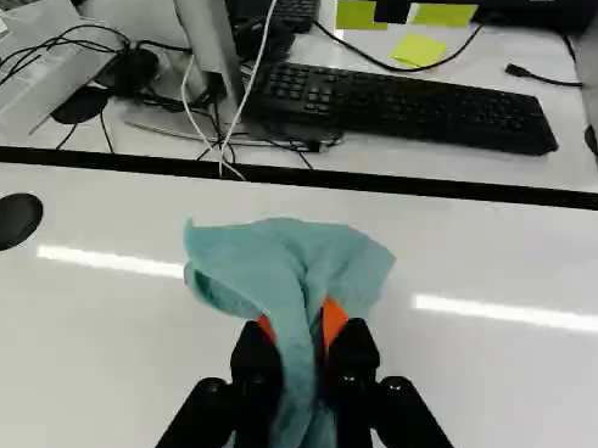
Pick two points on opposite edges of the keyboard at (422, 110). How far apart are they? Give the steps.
Real size ≈ 42.5 cm
Edges: (254, 91), (548, 125)
Size in the image = √((548 − 254)² + (125 − 91)²) = 296 px
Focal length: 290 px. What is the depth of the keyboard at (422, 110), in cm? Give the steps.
Distance = focal length × real size ÷ size in the image = 290 × 42.5 ÷ 296 = 41.6 cm
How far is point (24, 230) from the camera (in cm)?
37.0
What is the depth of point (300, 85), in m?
0.432
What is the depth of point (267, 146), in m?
0.425
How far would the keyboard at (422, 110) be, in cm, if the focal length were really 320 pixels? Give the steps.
Distance = focal length × real size ÷ size in the image = 320 × 42.5 ÷ 296 = 45.9 cm
